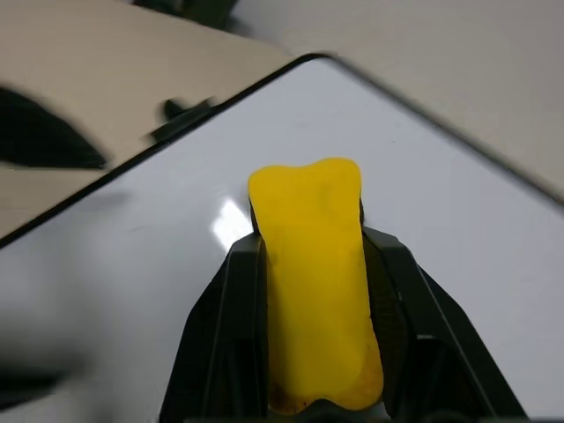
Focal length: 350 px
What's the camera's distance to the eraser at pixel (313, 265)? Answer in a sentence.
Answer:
In this image, the depth of the eraser at pixel (313, 265) is roughly 3.6in.
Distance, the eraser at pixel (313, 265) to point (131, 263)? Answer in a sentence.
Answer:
The vector from the eraser at pixel (313, 265) to point (131, 263) has a length of 2.4in.
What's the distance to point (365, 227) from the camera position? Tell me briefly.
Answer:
The estimated depth of point (365, 227) from the camera is 4.1in.
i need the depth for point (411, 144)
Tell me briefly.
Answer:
The depth at point (411, 144) is 5.2in.
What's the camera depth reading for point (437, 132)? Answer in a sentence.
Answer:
As far as I can tell, point (437, 132) is 5.3in from the camera.
